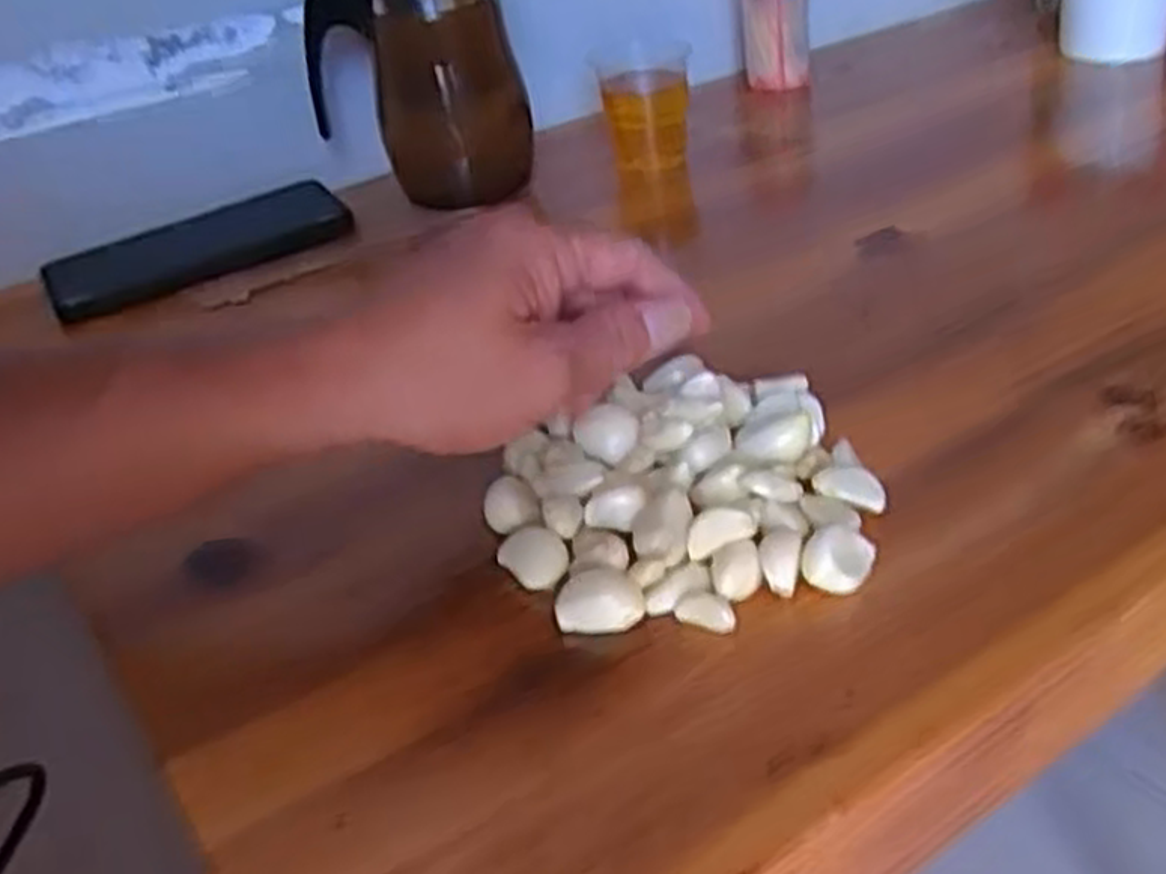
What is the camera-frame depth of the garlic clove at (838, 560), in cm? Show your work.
Opposite edges: (800, 560), (875, 560)
True size parallel to the image plane ~ 2.5 cm
Size in the image = 875 - 800 = 75 px
Focal length ~ 1160 px
Distance from the camera = focal length * true size / size in the image = 1160 * 2.5 / 75 = 38.7 cm
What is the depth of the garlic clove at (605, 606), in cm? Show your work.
Opposite edges: (553, 606), (645, 607)
True size parallel to the image plane ~ 3.0 cm
Size in the image = sqrt((645 - 553)**2 + (607 - 606)**2) = 92 px
Distance from the camera = focal length * true size / size in the image = 1160 * 3.0 / 92 = 37.8 cm
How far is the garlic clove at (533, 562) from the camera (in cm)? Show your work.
Opposite edges: (508, 535), (557, 584)
True size parallel to the image plane ~ 2.4 cm
Size in the image = sqrt((557 - 508)**2 + (584 - 535)**2) = 69 px
Distance from the camera = focal length * true size / size in the image = 1160 * 2.4 / 69 = 40.3 cm
